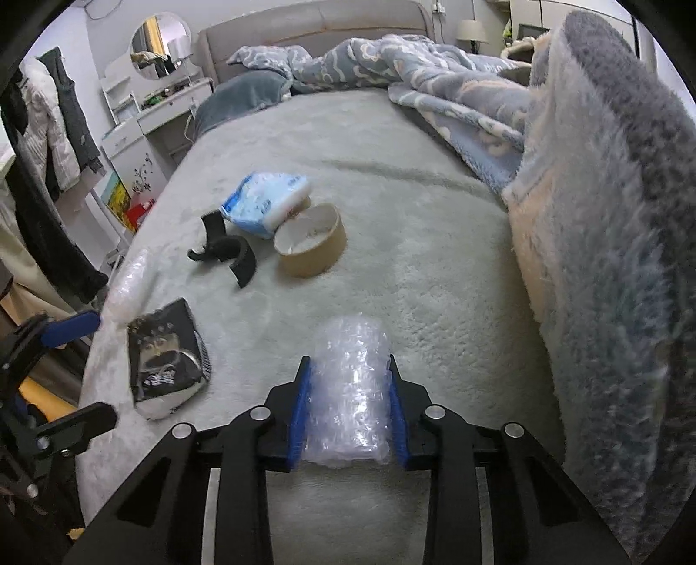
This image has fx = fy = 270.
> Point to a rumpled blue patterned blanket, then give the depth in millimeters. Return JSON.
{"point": [478, 127], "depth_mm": 221}
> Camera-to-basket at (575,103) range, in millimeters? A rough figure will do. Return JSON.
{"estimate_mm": null}
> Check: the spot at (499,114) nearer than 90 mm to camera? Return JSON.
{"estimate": false}
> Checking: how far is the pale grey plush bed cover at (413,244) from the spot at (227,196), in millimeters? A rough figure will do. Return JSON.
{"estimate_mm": 232}
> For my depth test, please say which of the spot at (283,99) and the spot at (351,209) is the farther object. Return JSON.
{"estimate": "spot at (283,99)"}
